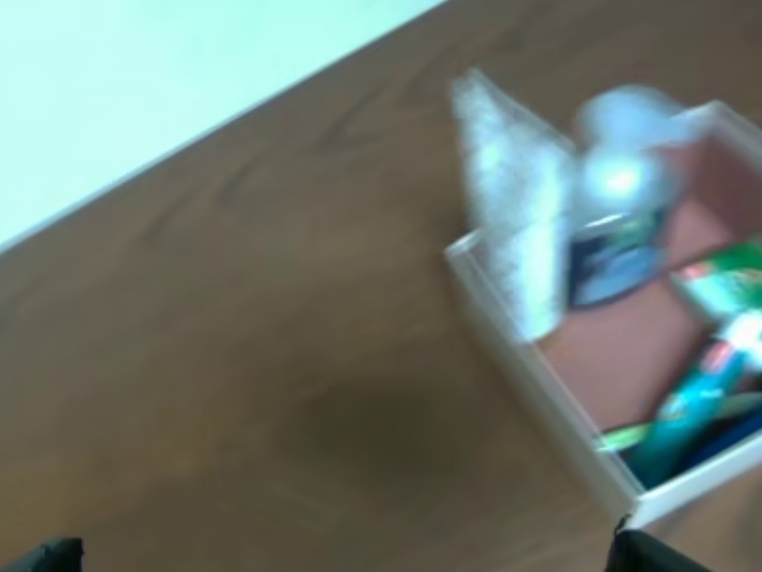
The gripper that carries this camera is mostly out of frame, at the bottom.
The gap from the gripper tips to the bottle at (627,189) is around 332 mm.
